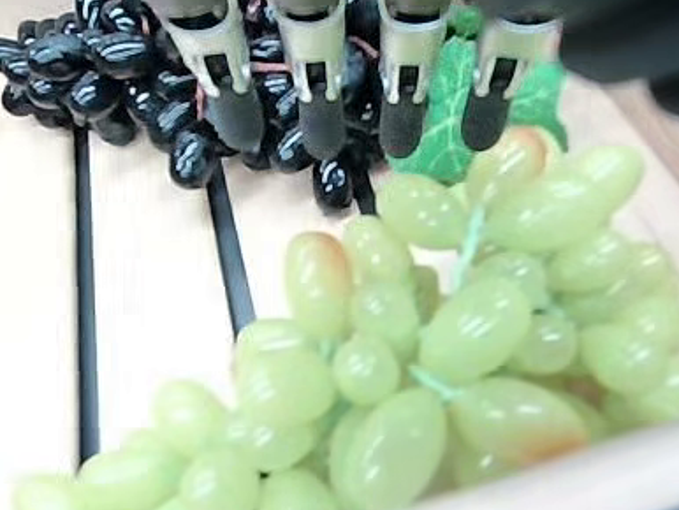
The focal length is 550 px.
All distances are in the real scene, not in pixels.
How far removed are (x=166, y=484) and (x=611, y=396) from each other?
0.127 meters

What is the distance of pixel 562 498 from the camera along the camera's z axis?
10.2 cm

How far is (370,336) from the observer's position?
0.134 meters

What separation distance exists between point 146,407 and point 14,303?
0.300ft

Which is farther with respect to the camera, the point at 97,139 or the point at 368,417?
the point at 97,139

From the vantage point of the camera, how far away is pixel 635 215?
8.89 inches

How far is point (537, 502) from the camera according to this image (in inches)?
4.04

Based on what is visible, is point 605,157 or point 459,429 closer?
point 459,429

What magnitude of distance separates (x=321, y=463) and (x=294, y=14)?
10.6 centimetres

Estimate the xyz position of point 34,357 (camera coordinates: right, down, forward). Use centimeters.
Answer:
(-13.2, 4.5, 24.5)

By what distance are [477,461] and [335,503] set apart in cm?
4.1

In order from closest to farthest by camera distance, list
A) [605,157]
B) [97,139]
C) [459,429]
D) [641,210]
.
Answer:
[459,429]
[605,157]
[641,210]
[97,139]

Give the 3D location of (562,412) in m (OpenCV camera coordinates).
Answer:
(0.050, 0.035, 0.118)

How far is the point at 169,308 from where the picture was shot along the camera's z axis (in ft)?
0.812

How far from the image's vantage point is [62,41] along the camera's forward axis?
0.271 metres

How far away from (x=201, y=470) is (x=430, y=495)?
5.9cm

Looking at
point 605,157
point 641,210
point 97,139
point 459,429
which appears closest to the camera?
point 459,429

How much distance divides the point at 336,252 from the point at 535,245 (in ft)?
0.172

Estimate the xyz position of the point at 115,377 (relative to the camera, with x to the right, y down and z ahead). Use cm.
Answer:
(-9.4, 5.2, 23.3)

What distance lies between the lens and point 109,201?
293mm

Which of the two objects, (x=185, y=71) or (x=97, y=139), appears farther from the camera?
(x=97, y=139)

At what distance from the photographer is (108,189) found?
0.298 metres

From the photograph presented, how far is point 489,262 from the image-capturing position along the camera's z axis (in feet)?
0.475
